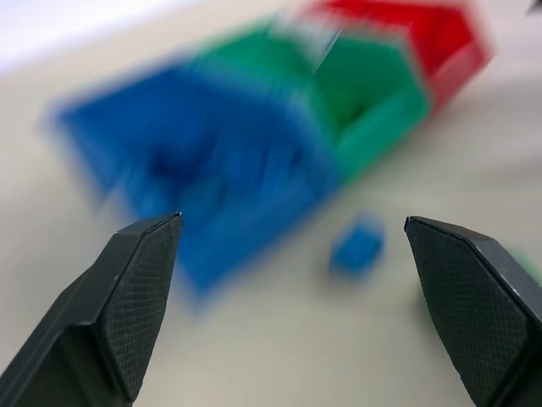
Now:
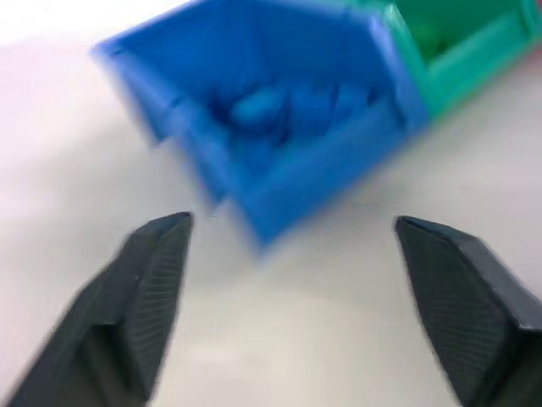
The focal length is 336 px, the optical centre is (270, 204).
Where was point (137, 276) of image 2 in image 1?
on the gripper
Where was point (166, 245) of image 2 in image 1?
on the gripper
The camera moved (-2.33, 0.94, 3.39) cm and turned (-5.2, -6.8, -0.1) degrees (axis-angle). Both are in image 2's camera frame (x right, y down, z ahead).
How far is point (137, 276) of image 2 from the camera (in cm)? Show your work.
Same point in image 1: it moves with the camera, so can't triangulate
Estimated depth ≈ 6.4 cm
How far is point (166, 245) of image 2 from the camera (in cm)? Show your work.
Same point in image 1: it moves with the camera, so can't triangulate
Estimated depth ≈ 7.8 cm
